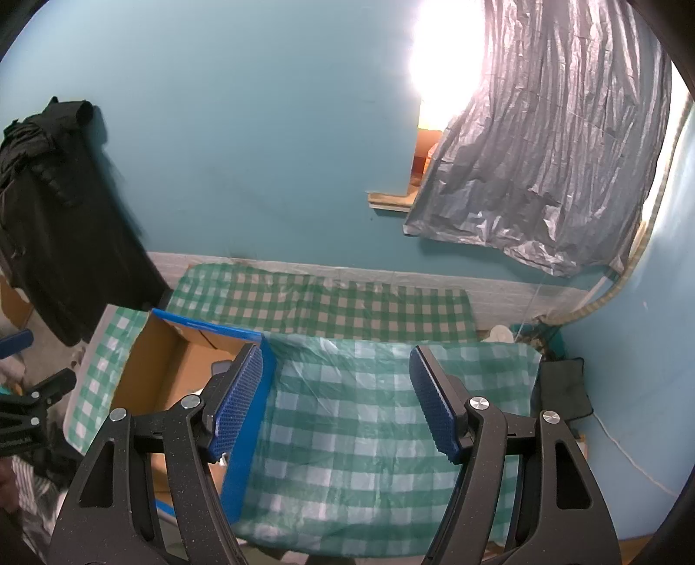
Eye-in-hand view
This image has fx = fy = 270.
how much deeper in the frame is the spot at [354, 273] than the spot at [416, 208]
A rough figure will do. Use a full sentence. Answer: Behind the spot at [416, 208], at a greater camera distance, sits the spot at [354, 273], by 333 millimeters.
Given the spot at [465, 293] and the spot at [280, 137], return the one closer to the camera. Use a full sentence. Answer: Of the spot at [465, 293] and the spot at [280, 137], the camera is closer to the spot at [280, 137].
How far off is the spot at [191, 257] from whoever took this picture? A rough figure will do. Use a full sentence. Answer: The estimated depth of the spot at [191, 257] from the camera is 1039 millimeters.
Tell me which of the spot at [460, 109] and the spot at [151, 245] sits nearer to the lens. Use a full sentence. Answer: Of the spot at [460, 109] and the spot at [151, 245], nearest the camera position is the spot at [460, 109].
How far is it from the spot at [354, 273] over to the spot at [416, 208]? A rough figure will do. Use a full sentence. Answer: The spot at [354, 273] and the spot at [416, 208] are 391 millimeters apart.
